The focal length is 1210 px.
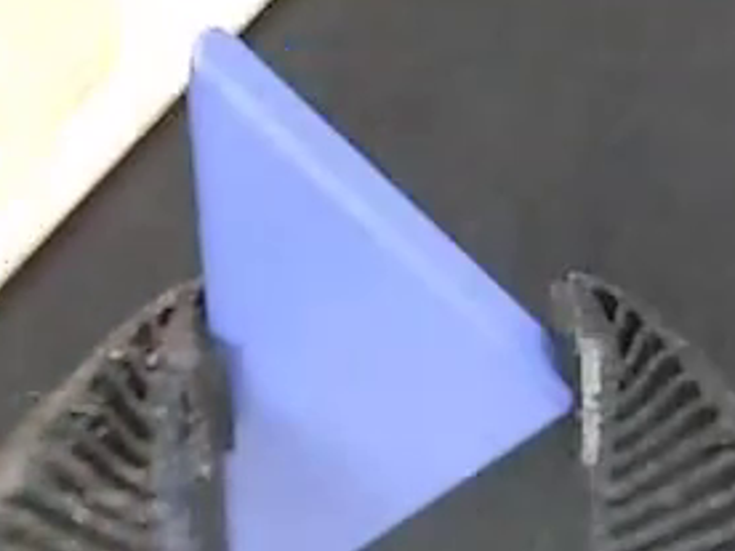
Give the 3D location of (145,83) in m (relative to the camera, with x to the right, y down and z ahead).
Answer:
(-0.041, -0.035, 0.223)

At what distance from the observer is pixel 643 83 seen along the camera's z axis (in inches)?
9.94

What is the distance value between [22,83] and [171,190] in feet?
0.109

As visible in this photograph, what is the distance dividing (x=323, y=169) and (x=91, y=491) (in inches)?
1.45

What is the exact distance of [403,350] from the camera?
0.126m

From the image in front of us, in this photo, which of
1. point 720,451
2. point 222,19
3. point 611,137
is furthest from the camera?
point 611,137

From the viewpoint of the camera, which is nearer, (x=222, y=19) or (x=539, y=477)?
(x=222, y=19)

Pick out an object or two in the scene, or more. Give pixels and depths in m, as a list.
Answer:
- dark blue triangle [328,355]: 0.129 m

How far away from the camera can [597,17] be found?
0.247 meters

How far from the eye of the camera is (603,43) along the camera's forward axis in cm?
24.8

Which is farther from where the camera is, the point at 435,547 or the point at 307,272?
the point at 435,547

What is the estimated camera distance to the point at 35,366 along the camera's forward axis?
233mm

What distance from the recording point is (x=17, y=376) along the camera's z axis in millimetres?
233

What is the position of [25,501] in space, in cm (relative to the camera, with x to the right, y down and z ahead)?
(-2.7, 1.8, 10.0)

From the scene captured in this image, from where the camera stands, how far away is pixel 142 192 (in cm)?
23.1

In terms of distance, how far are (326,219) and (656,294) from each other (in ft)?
0.517

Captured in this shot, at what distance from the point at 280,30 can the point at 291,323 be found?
0.116 metres

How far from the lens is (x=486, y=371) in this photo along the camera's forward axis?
0.125 m
